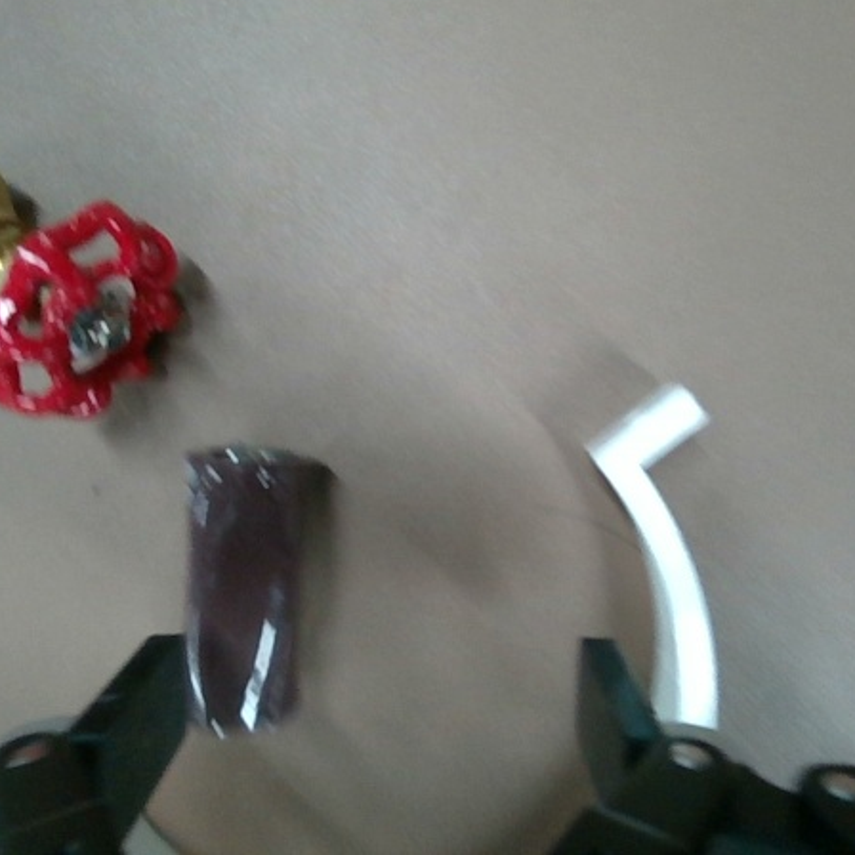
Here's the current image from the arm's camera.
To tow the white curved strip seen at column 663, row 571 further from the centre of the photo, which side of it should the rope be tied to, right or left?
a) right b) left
a)
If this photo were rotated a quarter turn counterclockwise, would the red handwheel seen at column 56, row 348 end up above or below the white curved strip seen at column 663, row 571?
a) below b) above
a)
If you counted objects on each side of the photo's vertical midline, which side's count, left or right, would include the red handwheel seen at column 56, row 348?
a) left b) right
a)
